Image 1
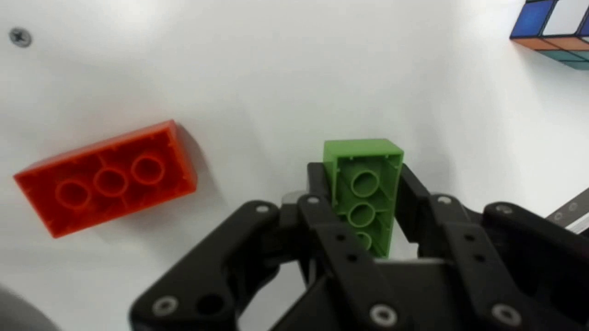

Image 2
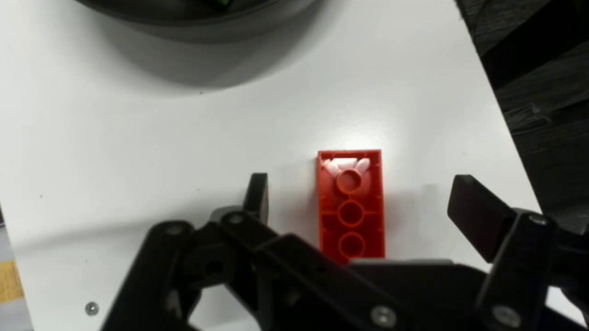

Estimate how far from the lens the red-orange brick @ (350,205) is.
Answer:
Roughly 17.4 cm.
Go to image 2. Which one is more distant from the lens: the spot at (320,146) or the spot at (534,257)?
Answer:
I'd go with the spot at (320,146).
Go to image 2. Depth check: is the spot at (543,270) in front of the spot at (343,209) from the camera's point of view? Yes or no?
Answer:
Yes
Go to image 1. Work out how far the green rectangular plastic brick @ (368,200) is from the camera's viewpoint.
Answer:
Approximately 15.9 cm.
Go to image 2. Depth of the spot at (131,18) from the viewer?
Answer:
14.0 cm, roughly.
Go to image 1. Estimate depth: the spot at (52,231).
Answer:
14.7 cm.
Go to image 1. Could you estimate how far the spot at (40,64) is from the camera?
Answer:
Maybe 14.6 cm.
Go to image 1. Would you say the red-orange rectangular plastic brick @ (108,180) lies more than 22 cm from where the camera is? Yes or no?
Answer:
No
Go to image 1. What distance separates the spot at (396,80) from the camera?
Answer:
The depth is 18.0 cm.
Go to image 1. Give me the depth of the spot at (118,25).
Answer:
About 14.7 cm from the camera.
